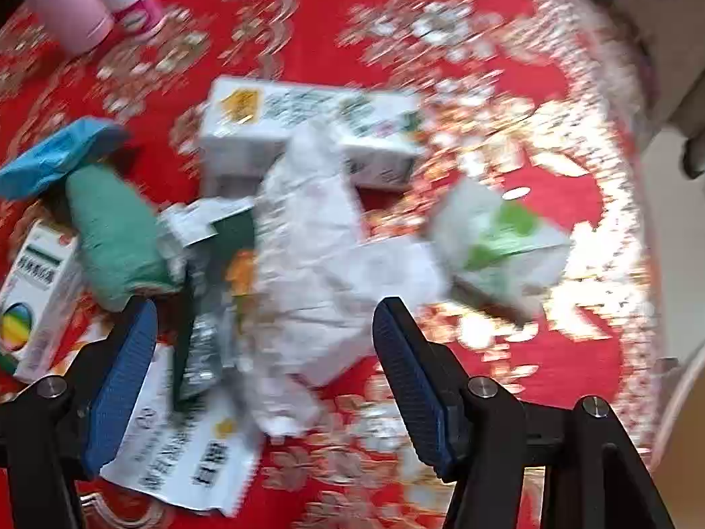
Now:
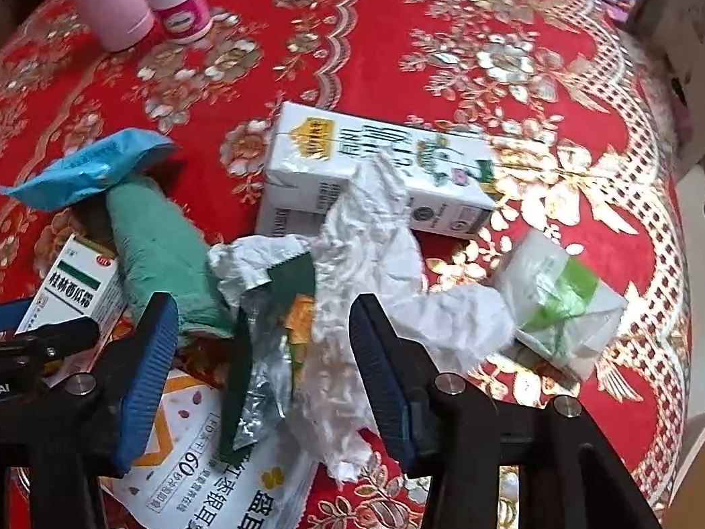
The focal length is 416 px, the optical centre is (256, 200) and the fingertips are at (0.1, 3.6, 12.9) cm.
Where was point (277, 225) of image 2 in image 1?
[219, 190]
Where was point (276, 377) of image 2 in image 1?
[221, 329]
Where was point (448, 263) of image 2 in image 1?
[386, 213]
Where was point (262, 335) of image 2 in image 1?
[209, 289]
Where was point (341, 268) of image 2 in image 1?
[277, 222]
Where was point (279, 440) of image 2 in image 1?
[229, 390]
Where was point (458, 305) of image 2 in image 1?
[391, 251]
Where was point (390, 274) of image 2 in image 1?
[325, 225]
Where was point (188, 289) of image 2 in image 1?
[137, 250]
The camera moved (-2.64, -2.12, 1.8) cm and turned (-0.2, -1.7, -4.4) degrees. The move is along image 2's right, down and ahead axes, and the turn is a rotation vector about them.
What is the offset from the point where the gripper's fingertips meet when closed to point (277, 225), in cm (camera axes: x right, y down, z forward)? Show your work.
Same point in image 1: (219, 190)
Lens distortion: small
Without the rotation = (219, 190) rotated by (0.2, 1.7, 4.4) degrees = (232, 186)
Shift in x = 232 - 277 = -45 px
Pixels from centre = 232 - 256 = -24 px
Depth = (focal length * move right - pixels from centre * move ahead) / shift = (416 * (-2.64) - (-24) * 1.8) / (-45) = (-1098.24 - (-43.2)) / (-45) = -1055.04 / (-45) = 23.4 cm
Right of the camera = (x - centre x) * depth / focal length = (277 - 256) * 23.4 / 416 = 1.2 cm
Down from the camera = (y - centre y) * depth / focal length = (225 - 200) * 23.4 / 416 = 1.4 cm
From the fingertips = (right, down, depth) - fingertips = (1.2, 1.4, 23.4) - (0.1, 3.6, 12.9) = (1.1, -2.2, 10.5) cm
If I closed now, would that point be between the fingertips? no
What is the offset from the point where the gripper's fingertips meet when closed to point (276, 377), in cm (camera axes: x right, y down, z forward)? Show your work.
Same point in image 1: (221, 329)
Lens distortion: too large to triangulate
Depth ≈ 14.7 cm
Right of the camera ≈ 0.8 cm
Down from the camera ≈ 6.7 cm
From the fingertips = (right, down, depth) - fingertips = (0.8, 6.7, 14.7) - (0.1, 3.6, 12.9) = (0.7, 3.1, 1.8) cm
If I closed now, would that point be between the fingertips? no
